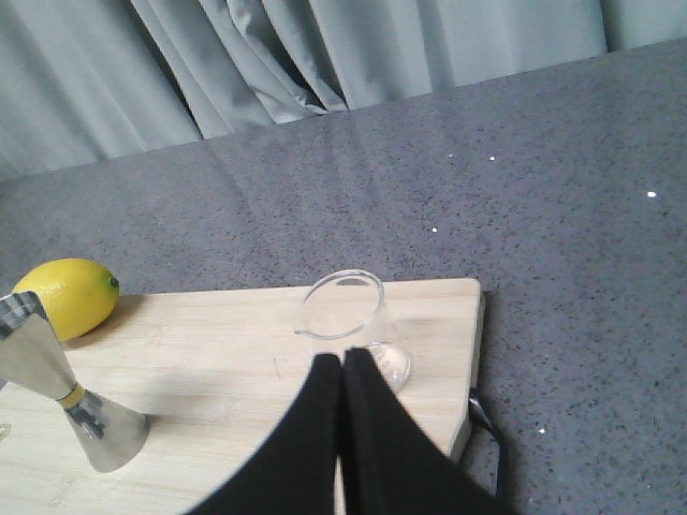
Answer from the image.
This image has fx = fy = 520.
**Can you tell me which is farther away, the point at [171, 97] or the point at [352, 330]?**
point at [171, 97]

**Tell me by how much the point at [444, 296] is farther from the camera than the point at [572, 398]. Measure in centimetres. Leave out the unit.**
6

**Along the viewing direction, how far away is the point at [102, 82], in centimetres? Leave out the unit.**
74

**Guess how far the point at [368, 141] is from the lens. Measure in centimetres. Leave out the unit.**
58

